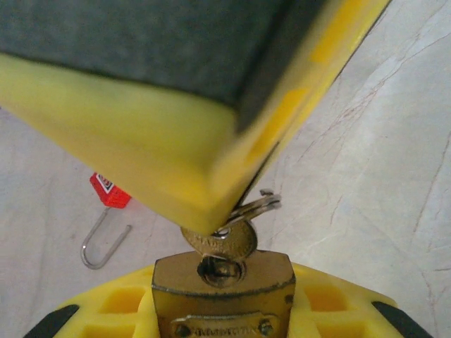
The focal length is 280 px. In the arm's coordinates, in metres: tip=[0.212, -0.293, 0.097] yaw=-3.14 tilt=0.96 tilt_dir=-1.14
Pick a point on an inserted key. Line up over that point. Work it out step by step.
Inserted key: pixel (220, 241)
Going straight down, the gripper lands at: (295, 277)
Gap right in the image ≈ 0.019 m, after correcting for the viewing angle (in raw pixels, the point is left of the landing spot)
Gap up in the image ≈ 0.006 m
Image right, in the arm's axes = (cos(yaw), sin(yaw)) = (cos(-3.14), sin(-3.14)) = (-1.000, -0.002)
Image up, in the arm's axes = (-sin(yaw), cos(yaw)) = (0.002, -1.000)
Move = gap right · image right + gap up · image up = 0.019 · (-1.000, -0.002) + 0.006 · (0.002, -1.000) = (-0.019, -0.006) m
New position = tip + move = (0.212, -0.293) + (-0.019, -0.006) = (0.193, -0.299) m
Distance to move = √((-0.019)² + (-0.006)²) = 0.01992 m
Lined up to begin with (within 0.02 m)? 0.01992 < 0.02, so yes
